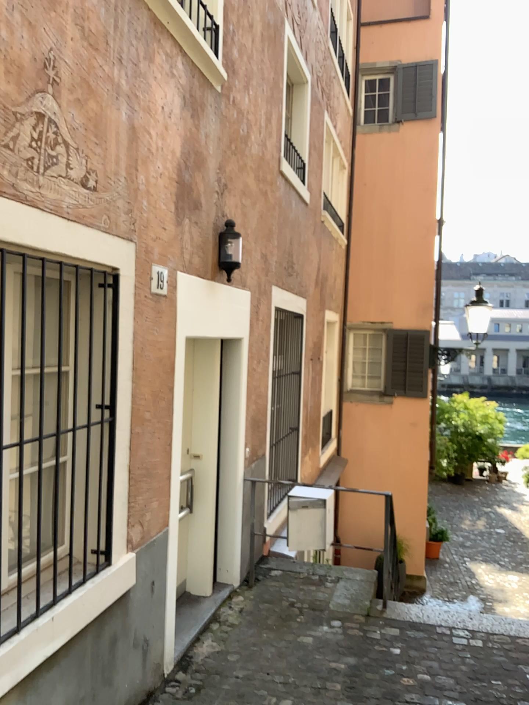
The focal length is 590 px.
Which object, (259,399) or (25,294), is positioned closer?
(25,294)

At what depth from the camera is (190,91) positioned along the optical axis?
3.58 m

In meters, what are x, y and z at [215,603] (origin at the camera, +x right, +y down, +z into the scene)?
(-0.38, 1.92, 4.50)

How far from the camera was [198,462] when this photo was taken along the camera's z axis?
4.59 meters

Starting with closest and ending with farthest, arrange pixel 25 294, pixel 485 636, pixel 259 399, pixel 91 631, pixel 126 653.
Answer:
1. pixel 25 294
2. pixel 91 631
3. pixel 126 653
4. pixel 485 636
5. pixel 259 399

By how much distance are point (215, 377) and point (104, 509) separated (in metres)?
1.92

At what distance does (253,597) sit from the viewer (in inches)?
182

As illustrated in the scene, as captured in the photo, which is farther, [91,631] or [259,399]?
[259,399]

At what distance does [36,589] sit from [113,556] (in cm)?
50

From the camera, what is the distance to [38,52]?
2193 mm

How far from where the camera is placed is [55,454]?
2.84m

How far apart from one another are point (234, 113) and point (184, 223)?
128 centimetres

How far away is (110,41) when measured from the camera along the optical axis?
2668 millimetres

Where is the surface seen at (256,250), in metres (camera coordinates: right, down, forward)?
(-0.08, -0.82, 4.87)

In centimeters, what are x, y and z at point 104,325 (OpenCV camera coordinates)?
(-77, -12, 285)

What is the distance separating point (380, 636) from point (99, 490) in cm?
241

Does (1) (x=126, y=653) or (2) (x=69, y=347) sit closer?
(2) (x=69, y=347)

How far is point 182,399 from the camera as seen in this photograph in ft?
13.8

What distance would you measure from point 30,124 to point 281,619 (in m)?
3.63

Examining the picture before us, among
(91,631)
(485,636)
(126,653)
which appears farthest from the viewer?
(485,636)

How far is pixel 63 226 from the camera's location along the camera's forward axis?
238 centimetres

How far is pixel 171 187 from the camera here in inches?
131

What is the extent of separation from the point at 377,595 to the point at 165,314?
298 cm
